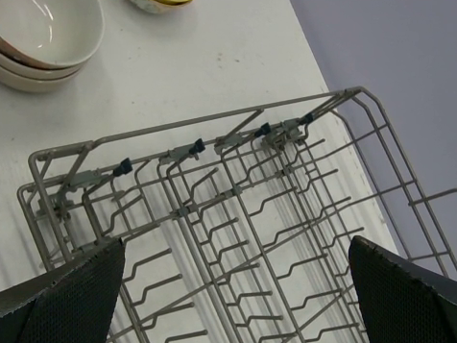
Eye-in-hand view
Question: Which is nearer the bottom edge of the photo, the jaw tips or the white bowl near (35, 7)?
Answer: The jaw tips are closer to the bottom edge than the white bowl near (35, 7).

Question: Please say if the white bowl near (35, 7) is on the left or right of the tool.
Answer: Should be left.

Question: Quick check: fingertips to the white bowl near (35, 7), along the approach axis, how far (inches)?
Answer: The white bowl near (35, 7) is 13.1 inches ahead.

